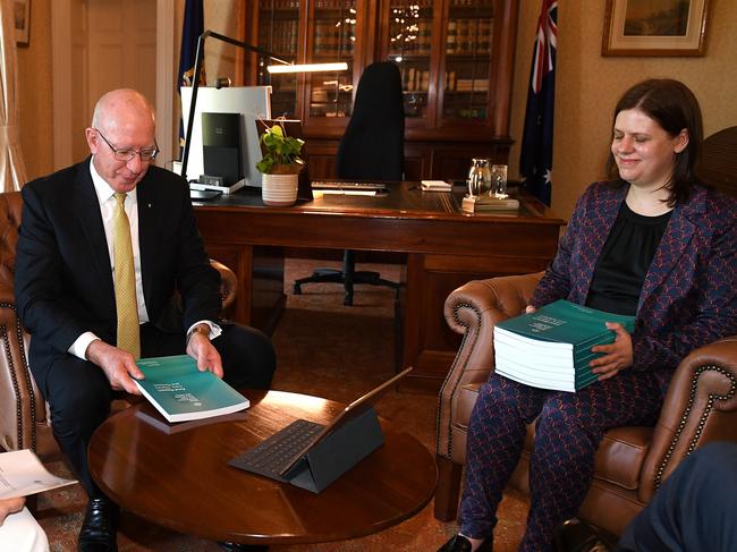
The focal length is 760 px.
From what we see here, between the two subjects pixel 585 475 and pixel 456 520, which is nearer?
pixel 585 475

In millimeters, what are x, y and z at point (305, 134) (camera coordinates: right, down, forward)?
(-458, -1032, 5516)

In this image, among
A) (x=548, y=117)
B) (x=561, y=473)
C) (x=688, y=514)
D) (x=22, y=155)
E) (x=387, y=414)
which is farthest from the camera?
(x=548, y=117)

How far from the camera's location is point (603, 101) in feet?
18.2

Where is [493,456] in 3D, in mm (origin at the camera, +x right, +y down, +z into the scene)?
(298, 429, 1801)

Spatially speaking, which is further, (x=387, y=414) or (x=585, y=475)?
(x=387, y=414)

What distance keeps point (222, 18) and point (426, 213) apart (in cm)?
365

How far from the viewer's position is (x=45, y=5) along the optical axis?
4957 millimetres

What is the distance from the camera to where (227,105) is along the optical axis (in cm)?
325

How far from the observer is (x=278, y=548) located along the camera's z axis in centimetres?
190

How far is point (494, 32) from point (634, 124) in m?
3.63

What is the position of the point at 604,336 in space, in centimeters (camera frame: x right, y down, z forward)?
(54, 14, 174)

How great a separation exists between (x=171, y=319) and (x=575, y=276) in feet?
3.67

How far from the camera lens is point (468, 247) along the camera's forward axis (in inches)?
116

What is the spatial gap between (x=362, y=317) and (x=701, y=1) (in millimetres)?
3263

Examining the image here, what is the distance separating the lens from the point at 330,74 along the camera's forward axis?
5531mm

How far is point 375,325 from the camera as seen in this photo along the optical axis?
13.4ft

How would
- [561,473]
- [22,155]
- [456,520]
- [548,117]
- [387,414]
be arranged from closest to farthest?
[561,473] < [456,520] < [387,414] < [22,155] < [548,117]

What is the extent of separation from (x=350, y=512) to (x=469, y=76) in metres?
4.51

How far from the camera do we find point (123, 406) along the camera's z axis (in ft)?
6.49

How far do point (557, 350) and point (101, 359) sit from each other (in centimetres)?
104

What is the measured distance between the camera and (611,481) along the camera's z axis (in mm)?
1725

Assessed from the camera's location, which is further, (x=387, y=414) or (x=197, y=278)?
(x=387, y=414)
